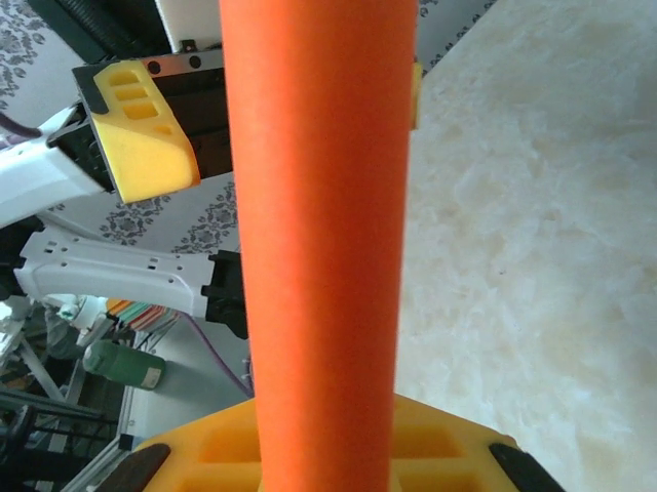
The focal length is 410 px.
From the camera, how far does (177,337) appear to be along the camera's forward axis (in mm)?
829

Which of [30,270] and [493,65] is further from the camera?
[493,65]

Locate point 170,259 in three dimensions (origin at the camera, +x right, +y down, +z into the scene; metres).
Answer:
(-0.179, 0.011, 0.457)

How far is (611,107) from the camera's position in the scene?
0.377m

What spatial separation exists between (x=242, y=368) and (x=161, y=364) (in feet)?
0.827

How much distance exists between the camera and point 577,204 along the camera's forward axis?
0.357m

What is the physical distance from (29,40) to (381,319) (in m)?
0.672

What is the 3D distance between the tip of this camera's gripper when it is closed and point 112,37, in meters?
0.246

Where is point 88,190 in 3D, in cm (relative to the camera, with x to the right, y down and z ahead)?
(-19.1, -4.8, 31.8)

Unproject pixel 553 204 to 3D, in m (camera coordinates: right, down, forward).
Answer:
(0.210, -0.043, 0.374)

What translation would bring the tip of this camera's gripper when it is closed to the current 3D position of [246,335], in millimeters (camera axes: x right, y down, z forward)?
(-100, 68, 396)

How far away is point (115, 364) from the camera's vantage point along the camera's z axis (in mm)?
713

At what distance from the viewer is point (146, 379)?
74.9 cm

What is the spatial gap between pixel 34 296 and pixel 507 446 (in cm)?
50.3

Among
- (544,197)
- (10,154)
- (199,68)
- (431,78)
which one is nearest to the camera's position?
(199,68)

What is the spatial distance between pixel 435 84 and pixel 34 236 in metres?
0.559

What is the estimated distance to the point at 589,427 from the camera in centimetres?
27.5

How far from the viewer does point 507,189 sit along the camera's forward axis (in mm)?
420

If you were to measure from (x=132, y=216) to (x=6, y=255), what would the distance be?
341 millimetres

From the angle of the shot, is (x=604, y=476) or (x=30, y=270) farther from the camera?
(x=30, y=270)

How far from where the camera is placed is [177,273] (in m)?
0.450

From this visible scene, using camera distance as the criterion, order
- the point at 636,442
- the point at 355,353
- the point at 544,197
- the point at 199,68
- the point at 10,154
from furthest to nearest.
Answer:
1. the point at 544,197
2. the point at 10,154
3. the point at 636,442
4. the point at 199,68
5. the point at 355,353

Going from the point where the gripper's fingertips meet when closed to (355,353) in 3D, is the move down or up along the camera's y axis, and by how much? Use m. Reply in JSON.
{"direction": "up", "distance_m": 0.024}

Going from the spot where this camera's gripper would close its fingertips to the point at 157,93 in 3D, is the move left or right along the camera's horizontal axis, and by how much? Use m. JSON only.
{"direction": "left", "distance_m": 0.065}

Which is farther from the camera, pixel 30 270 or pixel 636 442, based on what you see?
pixel 30 270

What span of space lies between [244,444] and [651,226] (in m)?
0.356

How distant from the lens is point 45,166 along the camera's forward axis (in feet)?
0.994
